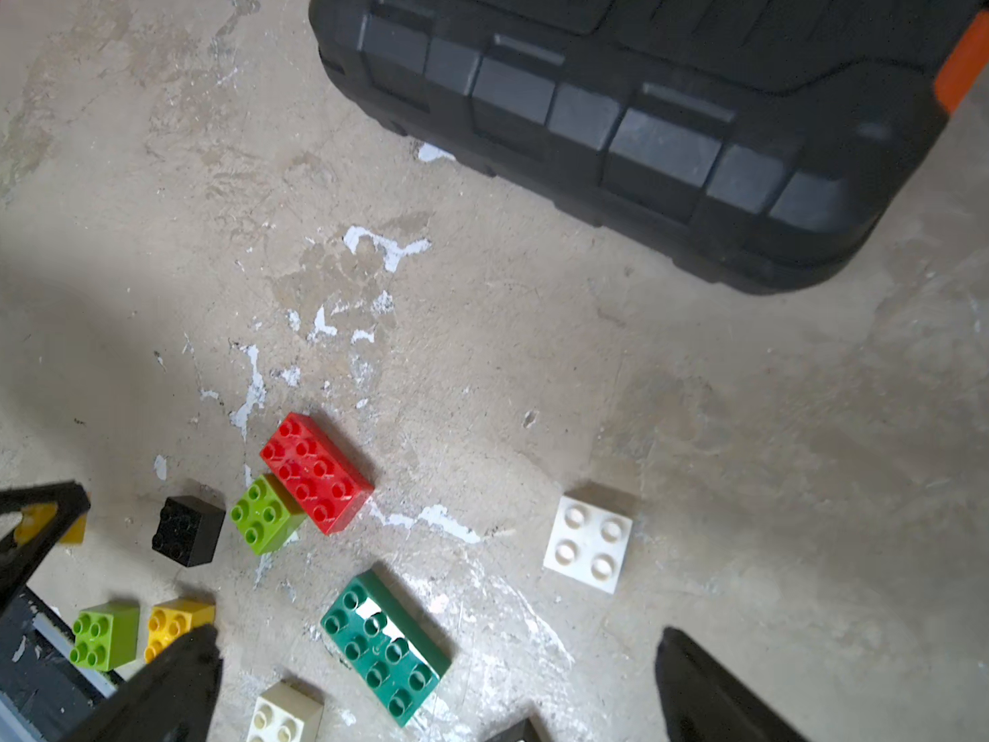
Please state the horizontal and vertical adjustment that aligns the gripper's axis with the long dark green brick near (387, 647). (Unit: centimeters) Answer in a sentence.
The alignment correction needed for the long dark green brick near (387, 647) in the gripper's frame is 2 centimeters to the left and 12 centimeters down.
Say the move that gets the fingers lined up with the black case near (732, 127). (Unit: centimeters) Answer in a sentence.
Shift it 10 centimeters to the right and 10 centimeters up.
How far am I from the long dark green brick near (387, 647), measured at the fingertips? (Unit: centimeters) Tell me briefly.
Close to 15 centimeters.
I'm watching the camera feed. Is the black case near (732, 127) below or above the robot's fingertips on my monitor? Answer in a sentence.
The black case near (732, 127) appears above the robot's fingertips in the picture.
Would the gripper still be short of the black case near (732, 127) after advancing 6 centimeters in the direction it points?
yes
